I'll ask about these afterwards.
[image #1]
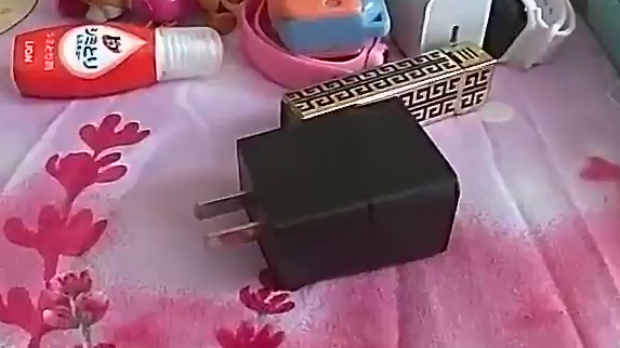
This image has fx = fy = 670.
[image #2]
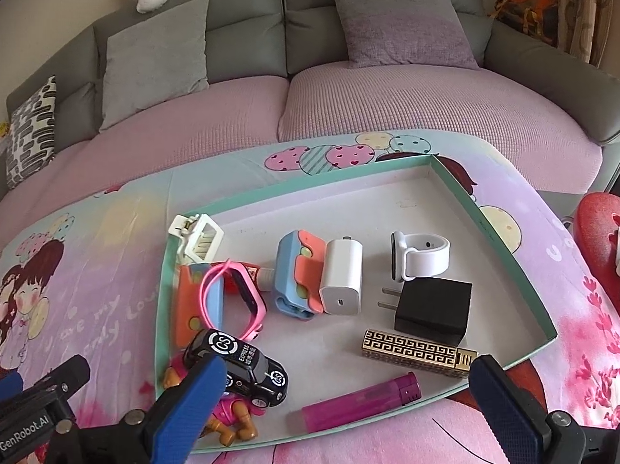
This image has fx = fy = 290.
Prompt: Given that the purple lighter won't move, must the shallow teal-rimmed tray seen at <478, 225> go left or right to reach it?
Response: left

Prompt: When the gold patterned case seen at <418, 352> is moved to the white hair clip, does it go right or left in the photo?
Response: left

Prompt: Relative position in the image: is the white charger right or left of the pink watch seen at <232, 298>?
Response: right

